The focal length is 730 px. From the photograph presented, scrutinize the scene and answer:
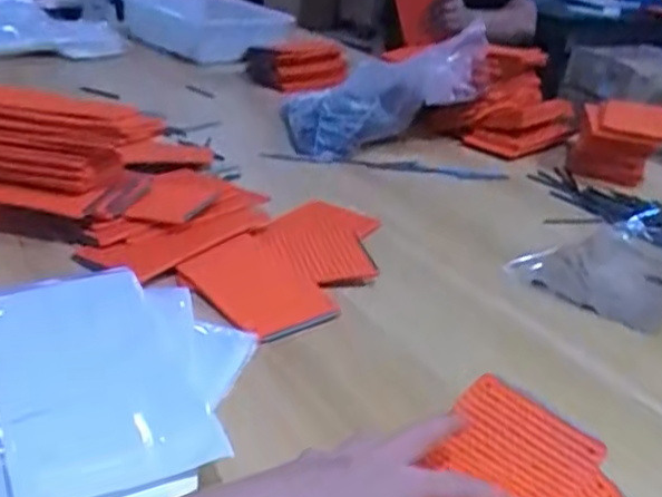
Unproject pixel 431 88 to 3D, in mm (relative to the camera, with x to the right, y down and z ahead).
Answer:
(160, -254, 1163)

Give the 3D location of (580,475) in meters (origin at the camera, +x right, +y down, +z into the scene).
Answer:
(0.164, 0.149, 0.485)

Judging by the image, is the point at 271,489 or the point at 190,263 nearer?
the point at 271,489

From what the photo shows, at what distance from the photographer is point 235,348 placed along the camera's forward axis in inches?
22.83

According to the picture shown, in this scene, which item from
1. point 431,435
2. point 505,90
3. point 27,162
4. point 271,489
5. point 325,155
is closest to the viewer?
point 271,489

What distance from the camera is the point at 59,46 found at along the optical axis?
46.76 inches

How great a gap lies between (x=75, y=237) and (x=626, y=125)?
856 mm

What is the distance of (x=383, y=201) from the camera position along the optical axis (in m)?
1.067

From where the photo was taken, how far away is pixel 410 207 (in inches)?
41.04

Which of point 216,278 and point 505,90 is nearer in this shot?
point 216,278

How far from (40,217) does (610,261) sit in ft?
1.980

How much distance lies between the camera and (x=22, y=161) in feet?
2.262

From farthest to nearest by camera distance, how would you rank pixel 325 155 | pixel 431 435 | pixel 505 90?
pixel 505 90
pixel 325 155
pixel 431 435

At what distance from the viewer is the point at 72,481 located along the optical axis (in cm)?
42.6

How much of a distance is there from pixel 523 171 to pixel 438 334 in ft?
1.002

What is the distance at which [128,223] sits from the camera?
28.28 inches

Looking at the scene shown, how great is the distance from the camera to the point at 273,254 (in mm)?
723

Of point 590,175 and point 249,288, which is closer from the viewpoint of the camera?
point 249,288

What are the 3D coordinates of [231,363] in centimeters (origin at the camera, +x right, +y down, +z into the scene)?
(-7.8, 9.0, 56.9)

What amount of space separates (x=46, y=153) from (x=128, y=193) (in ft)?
0.348

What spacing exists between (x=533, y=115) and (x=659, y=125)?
0.206m

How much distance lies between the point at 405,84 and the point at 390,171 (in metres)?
0.168

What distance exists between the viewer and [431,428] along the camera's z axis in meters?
0.438
